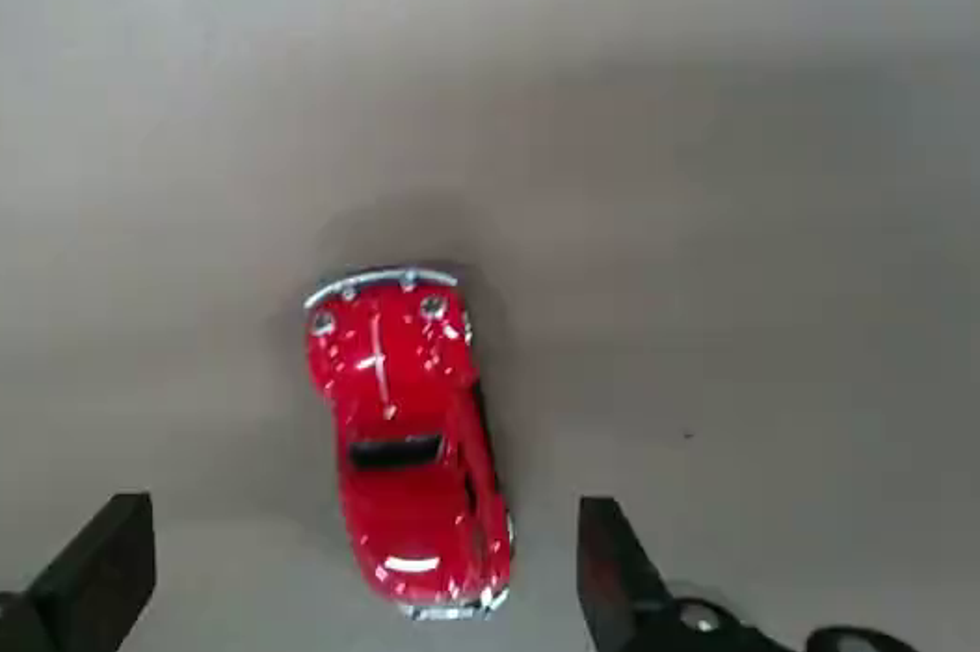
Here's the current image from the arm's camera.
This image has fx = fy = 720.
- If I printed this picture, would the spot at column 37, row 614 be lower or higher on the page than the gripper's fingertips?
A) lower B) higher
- A) lower
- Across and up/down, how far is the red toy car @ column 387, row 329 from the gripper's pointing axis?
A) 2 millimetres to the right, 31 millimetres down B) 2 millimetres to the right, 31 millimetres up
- B) 2 millimetres to the right, 31 millimetres up
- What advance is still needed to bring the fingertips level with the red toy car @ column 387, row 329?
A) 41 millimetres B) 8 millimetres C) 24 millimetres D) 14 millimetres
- A) 41 millimetres
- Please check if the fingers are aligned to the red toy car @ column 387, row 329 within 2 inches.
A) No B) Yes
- B) Yes
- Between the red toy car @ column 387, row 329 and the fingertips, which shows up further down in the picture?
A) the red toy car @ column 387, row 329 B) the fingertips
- B) the fingertips
